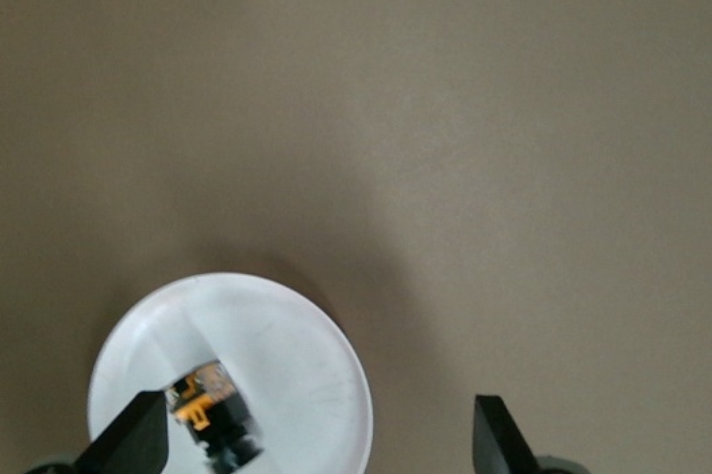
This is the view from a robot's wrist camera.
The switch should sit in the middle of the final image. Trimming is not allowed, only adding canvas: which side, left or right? Left.
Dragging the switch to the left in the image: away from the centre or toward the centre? Away from the centre.
